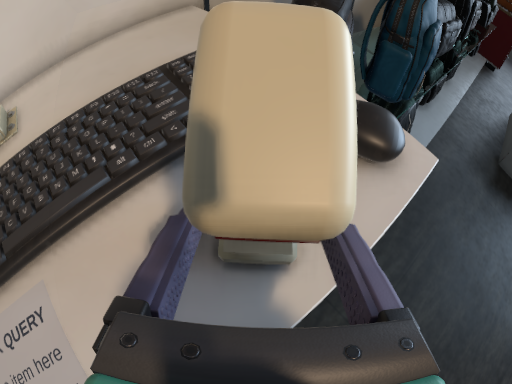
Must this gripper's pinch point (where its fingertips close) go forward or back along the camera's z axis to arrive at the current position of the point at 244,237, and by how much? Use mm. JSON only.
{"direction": "back", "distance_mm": 89}

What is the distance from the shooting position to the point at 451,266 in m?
1.04

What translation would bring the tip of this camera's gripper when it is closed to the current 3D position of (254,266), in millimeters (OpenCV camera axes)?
(-5, 47, 22)

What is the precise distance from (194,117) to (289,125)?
2.8cm

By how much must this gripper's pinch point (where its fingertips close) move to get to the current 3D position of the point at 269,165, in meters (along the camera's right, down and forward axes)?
(0.000, -0.015, -0.096)

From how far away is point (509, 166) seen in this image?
4.387 feet

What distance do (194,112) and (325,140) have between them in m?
0.04

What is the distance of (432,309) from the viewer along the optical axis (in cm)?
93.3

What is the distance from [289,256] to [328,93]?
0.13 metres

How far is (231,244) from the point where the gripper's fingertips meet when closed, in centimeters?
3.8

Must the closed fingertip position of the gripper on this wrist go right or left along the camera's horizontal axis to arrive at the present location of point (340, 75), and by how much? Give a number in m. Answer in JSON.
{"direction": "right", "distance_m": 0.022}

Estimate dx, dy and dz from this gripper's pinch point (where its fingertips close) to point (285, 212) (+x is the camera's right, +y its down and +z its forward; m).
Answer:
(0.005, -0.002, -0.096)

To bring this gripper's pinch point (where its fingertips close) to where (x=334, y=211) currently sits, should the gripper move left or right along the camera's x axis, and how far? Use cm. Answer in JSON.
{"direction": "right", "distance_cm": 1.9}

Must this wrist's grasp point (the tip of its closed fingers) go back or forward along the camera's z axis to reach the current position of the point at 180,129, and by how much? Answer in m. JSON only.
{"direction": "forward", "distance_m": 0.062}

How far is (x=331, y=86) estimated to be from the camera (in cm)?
7.2

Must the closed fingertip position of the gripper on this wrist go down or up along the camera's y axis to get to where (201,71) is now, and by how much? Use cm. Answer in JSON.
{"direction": "up", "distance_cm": 4.5}

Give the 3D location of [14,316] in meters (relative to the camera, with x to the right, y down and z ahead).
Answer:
(-0.216, 0.111, 0.147)

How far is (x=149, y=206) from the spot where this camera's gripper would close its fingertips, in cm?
10.3

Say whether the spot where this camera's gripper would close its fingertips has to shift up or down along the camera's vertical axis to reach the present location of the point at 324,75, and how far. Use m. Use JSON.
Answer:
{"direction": "up", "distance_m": 0.043}

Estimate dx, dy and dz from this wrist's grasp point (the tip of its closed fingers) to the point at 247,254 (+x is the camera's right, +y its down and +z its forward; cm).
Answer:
(-0.9, 3.5, 1.1)
